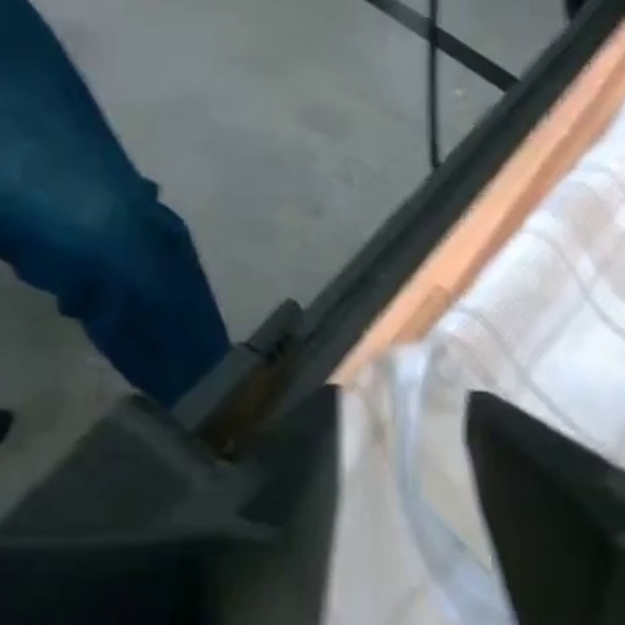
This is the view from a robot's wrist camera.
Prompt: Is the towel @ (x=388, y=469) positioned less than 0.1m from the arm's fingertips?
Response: yes

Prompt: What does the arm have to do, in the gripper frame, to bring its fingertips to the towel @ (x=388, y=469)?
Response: 0.001m left, 0.043m down, 0.040m forward

